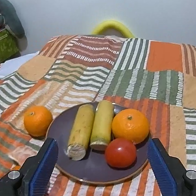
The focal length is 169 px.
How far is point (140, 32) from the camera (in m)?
1.250
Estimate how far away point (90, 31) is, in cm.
134.5
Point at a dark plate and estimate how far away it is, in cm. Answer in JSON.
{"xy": [96, 172], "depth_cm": 24.7}
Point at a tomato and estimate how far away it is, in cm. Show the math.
Pixel: (121, 153)
Edge pixels: (104, 153), (136, 153)
Span in the image = 136 - 104 = 32 px
Real span ≈ 4.8 cm
Distance = focal length * real span / span in the image = 169 * 4.8 / 32 = 25.3 cm
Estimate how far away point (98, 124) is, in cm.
29.7
